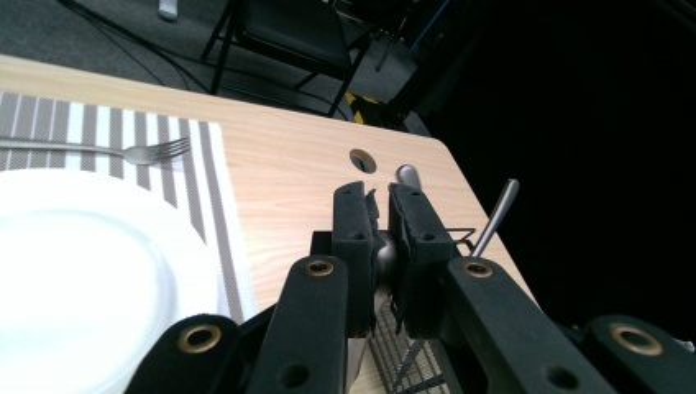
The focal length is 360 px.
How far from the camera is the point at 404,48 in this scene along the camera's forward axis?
262.6 cm

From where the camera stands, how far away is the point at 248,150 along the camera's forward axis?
1.466 feet

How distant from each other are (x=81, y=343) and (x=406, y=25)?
104.98 inches

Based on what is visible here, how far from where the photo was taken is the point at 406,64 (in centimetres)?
251.8

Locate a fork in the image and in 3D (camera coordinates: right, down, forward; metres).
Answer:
(89, 148), at (-0.245, -0.046, 0.335)

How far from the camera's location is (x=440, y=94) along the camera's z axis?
1717mm

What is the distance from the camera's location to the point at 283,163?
46.4 centimetres

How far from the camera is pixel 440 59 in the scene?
1581 millimetres

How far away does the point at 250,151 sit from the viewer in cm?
44.7

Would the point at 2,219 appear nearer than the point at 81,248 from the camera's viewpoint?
Yes

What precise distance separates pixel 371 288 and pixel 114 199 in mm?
291

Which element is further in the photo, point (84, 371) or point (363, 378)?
point (363, 378)

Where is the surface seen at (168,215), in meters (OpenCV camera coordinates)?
(-0.156, 0.016, 0.307)

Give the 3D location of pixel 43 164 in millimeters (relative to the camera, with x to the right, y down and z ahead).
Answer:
(-269, -29, 312)

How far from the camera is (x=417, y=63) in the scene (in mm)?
2572

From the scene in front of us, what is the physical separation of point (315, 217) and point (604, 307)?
43.43 inches

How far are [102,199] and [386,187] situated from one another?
0.366 metres

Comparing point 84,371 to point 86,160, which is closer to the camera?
point 84,371
